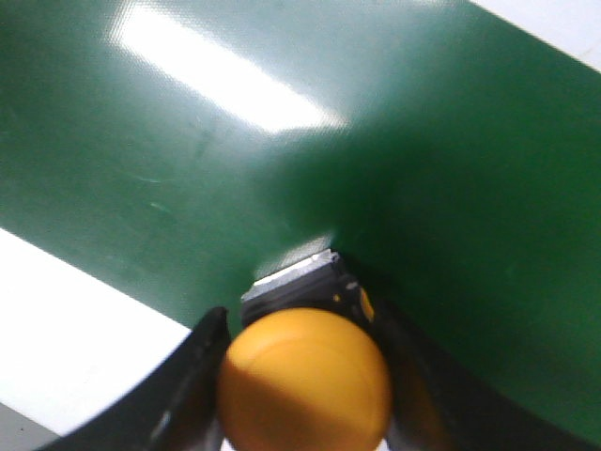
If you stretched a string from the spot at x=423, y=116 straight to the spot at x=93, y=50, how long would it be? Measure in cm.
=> It comes to 12.0cm.
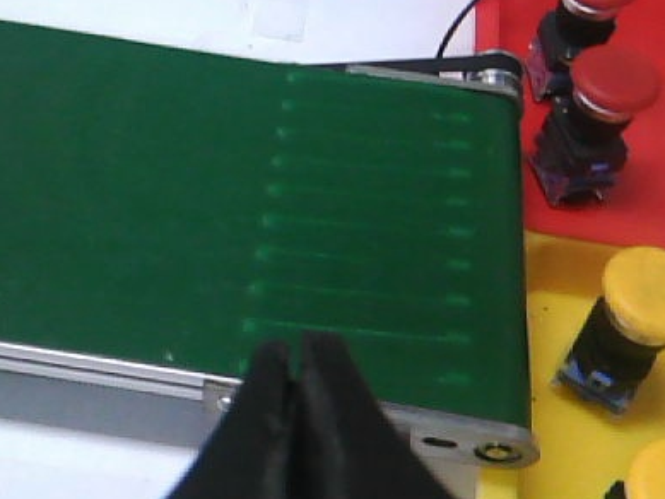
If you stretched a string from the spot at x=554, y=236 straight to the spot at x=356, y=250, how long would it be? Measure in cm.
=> It comes to 10.7cm.
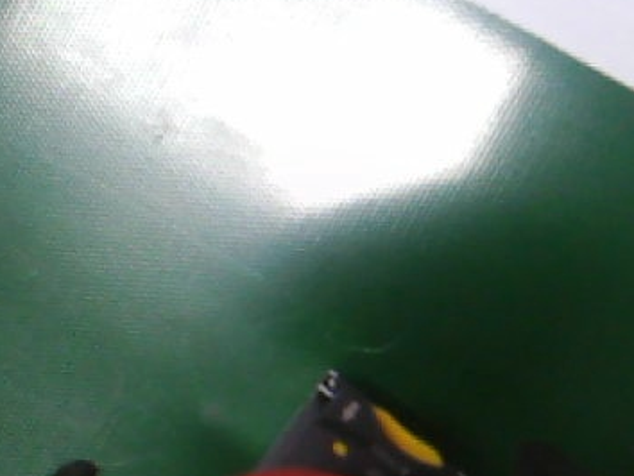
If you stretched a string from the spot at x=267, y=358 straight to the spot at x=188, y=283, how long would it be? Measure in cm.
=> It comes to 2.1cm.
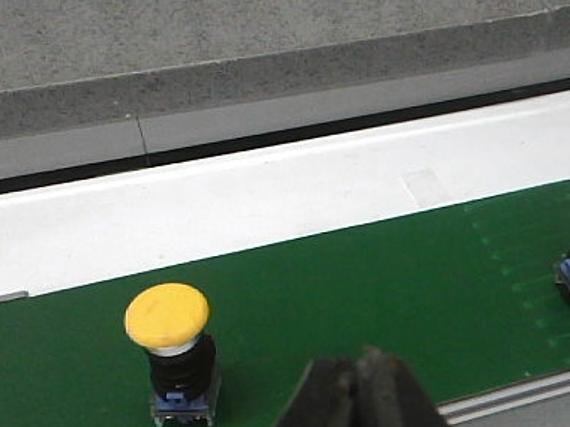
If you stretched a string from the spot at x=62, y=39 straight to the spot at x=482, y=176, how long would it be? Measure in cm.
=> It comes to 37.1cm.
